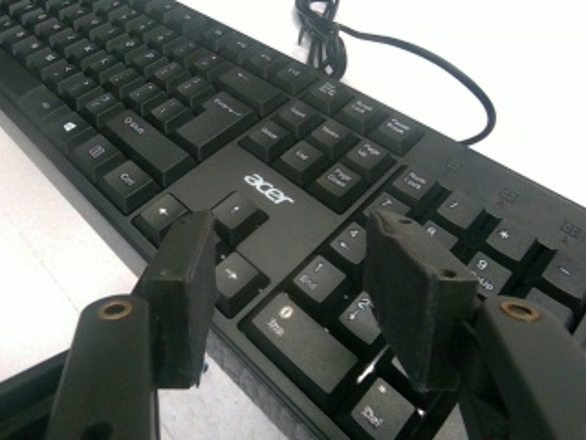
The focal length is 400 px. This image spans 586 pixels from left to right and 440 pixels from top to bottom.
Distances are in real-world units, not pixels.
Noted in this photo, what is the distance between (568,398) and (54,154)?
19.0cm

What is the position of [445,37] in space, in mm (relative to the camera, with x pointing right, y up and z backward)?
(99, 120, -270)

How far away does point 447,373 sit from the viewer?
7.5 cm

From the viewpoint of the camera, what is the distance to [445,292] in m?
0.070

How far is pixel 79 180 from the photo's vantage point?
0.160 metres

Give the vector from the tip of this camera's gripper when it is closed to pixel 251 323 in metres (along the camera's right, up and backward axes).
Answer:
(-0.011, -0.026, -0.011)

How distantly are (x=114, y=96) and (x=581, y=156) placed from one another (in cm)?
23.1

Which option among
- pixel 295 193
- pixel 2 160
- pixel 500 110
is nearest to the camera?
pixel 295 193

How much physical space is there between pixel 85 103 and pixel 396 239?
0.170 meters

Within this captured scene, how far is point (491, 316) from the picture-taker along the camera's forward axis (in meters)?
0.067

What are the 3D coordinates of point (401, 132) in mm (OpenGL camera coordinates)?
(46, 37, -174)

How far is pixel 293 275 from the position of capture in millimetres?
137

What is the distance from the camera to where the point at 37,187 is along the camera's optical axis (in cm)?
17.5

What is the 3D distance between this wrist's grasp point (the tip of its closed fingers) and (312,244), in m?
0.033

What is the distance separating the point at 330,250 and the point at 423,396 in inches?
2.06

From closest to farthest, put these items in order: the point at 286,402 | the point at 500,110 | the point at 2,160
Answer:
the point at 286,402 < the point at 2,160 < the point at 500,110

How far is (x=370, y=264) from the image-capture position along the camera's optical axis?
0.098 meters

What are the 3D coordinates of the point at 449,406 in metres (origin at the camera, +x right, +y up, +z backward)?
(0.043, -0.051, -0.113)

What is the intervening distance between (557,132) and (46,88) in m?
0.266

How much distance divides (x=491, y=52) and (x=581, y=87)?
0.173 ft

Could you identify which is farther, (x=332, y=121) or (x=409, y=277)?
(x=332, y=121)

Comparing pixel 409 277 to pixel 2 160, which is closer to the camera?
pixel 409 277

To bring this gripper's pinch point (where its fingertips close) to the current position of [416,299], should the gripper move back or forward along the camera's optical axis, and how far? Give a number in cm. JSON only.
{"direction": "back", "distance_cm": 3.7}

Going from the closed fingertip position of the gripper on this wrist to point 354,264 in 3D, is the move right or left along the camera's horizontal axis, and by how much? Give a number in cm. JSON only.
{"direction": "right", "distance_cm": 2.2}

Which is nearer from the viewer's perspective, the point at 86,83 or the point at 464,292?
the point at 464,292

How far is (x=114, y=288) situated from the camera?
14.7 centimetres

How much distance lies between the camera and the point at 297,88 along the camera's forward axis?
0.193 metres
